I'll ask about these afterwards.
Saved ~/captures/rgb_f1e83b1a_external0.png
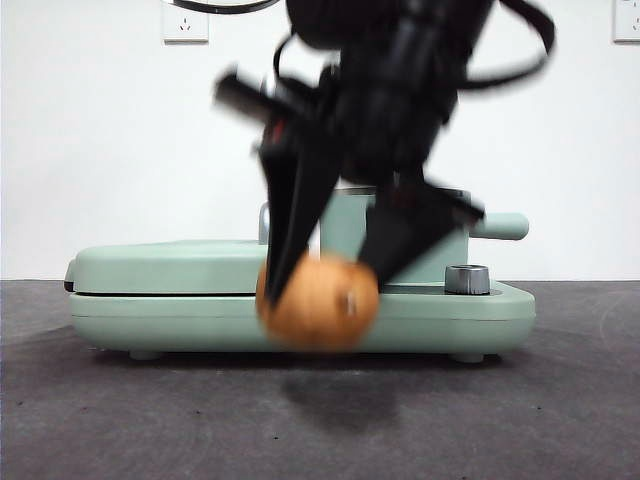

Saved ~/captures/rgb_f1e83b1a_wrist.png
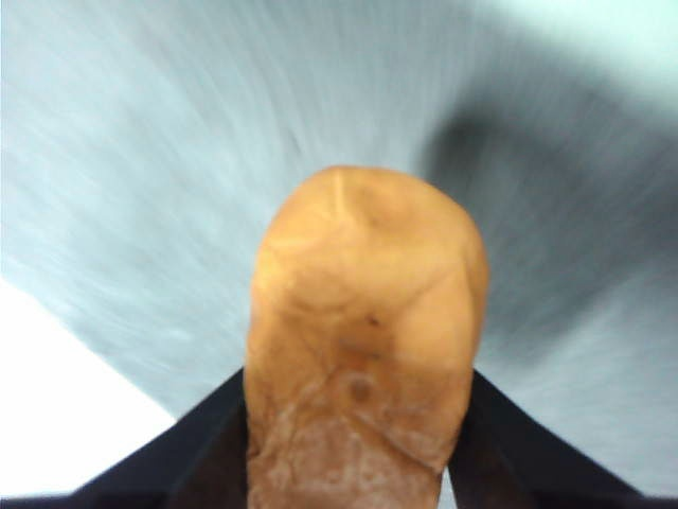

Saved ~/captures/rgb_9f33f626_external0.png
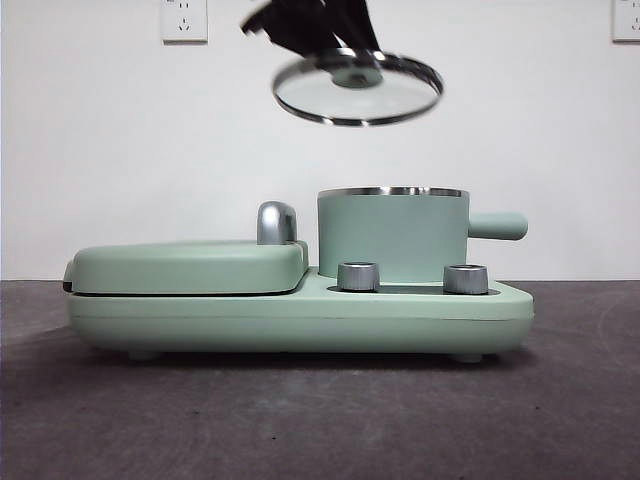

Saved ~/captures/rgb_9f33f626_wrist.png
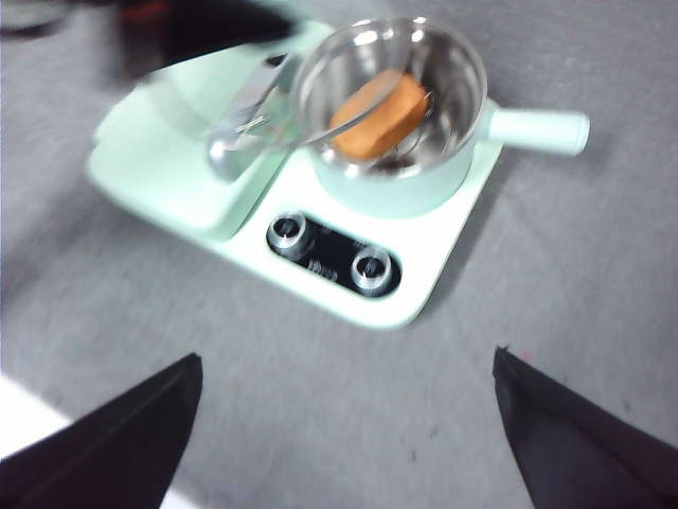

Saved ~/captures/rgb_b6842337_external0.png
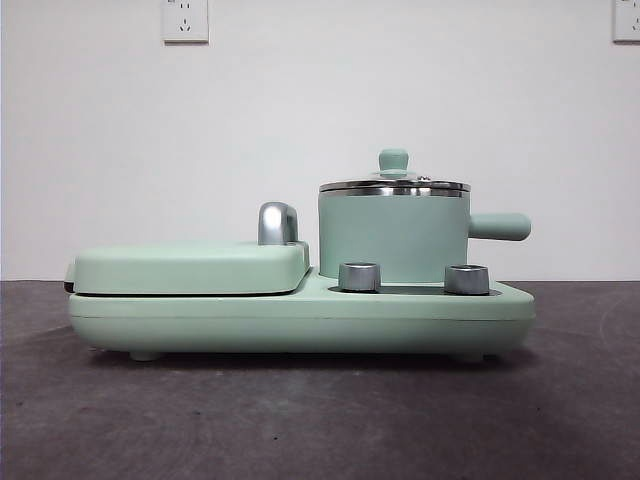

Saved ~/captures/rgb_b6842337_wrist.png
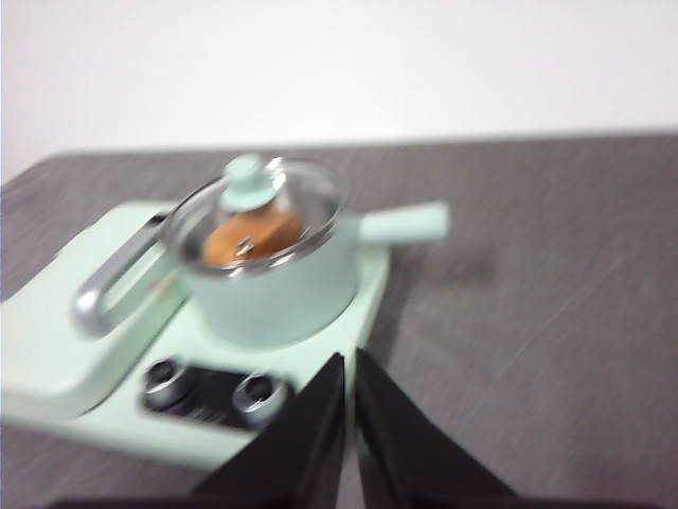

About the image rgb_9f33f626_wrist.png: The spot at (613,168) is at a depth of 491 mm.
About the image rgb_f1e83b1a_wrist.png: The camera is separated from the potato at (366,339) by 80 mm.
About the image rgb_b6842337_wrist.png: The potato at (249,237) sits 387 mm from the camera.
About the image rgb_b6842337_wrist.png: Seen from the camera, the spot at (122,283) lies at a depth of 420 mm.
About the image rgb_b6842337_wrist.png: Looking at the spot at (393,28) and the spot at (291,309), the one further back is the spot at (393,28).
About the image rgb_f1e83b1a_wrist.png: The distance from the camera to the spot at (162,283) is 214 mm.
